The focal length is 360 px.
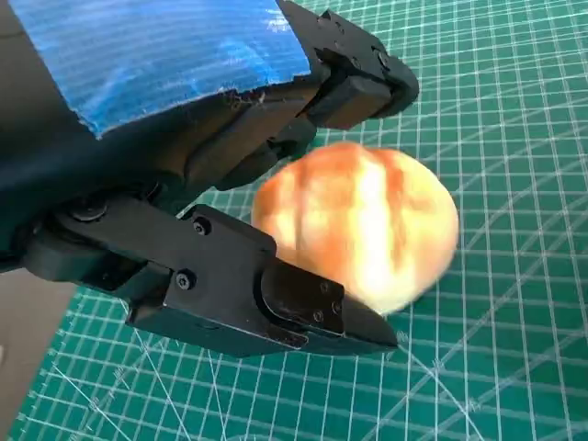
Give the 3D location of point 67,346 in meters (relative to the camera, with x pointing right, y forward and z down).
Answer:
(-0.115, 0.183, 0.064)

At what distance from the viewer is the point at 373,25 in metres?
0.233

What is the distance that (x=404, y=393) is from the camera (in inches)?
5.07

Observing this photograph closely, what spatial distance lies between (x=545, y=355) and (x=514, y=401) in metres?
0.019

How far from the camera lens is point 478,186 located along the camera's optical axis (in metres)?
0.159

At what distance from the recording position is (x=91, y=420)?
0.160 meters

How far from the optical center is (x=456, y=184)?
162 millimetres

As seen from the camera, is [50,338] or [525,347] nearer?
[525,347]

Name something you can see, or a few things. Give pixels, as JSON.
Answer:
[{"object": "round golden bread roll", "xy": [358, 225]}]

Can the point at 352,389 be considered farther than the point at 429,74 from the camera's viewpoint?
No

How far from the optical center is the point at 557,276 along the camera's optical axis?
13.2cm

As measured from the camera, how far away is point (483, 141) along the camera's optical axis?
16.9cm

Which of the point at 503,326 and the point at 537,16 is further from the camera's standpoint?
the point at 537,16

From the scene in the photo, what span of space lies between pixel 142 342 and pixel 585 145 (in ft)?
0.714

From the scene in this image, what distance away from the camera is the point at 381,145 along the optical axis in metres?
0.184

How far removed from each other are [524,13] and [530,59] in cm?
3.7

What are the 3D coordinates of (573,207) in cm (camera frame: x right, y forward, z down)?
(11.2, 14.2, -0.6)

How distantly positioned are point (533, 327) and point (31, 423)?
220 millimetres
